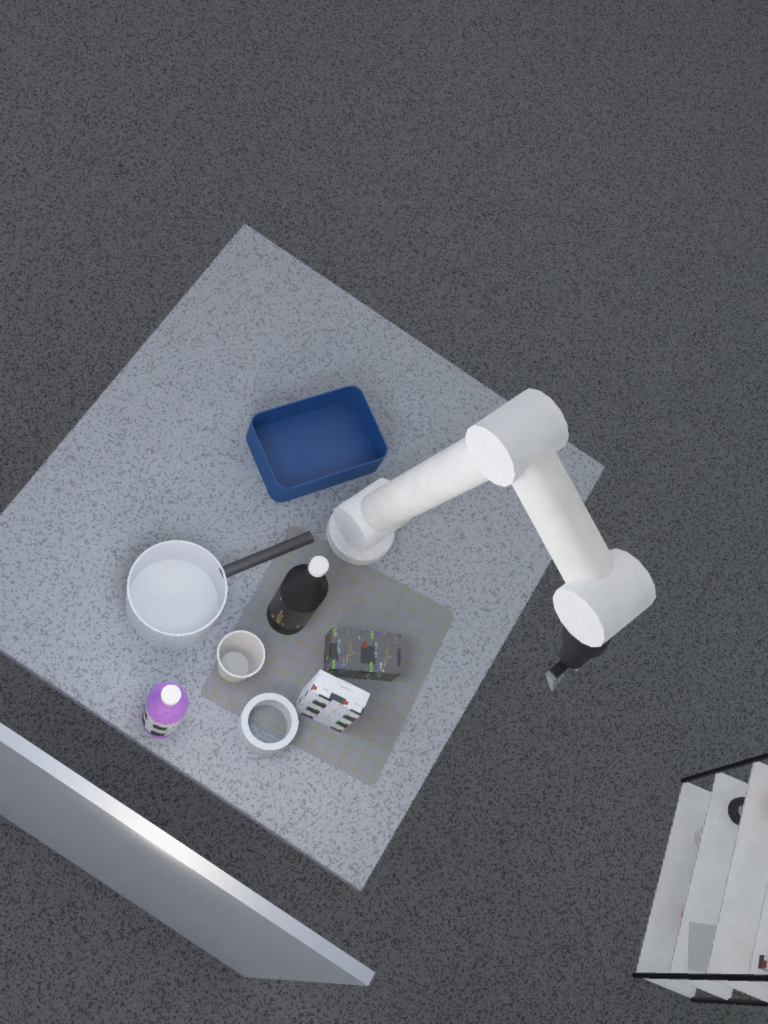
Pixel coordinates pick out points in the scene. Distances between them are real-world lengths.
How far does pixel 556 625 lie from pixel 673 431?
738 millimetres

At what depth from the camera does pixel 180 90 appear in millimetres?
3565

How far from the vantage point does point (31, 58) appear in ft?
11.410

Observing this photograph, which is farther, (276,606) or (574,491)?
(276,606)

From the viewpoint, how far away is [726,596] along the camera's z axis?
3430 millimetres

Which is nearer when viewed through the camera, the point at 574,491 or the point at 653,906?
the point at 574,491

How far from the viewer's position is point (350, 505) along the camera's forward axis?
2.141m

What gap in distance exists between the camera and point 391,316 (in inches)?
136.87

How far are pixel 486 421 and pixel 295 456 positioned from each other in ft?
2.460

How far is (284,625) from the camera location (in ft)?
6.989

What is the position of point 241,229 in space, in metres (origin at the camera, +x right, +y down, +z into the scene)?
(-0.289, -0.572, 2.449)

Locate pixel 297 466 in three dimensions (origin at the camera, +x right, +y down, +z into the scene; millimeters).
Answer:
(-164, -86, 2297)

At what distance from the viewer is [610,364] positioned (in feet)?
11.827

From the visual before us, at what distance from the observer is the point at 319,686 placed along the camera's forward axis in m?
1.987

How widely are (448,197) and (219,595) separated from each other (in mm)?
1939

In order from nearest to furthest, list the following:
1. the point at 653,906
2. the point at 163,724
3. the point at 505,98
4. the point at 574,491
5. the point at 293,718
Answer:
the point at 574,491 → the point at 163,724 → the point at 293,718 → the point at 653,906 → the point at 505,98

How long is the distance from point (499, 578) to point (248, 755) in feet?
1.936
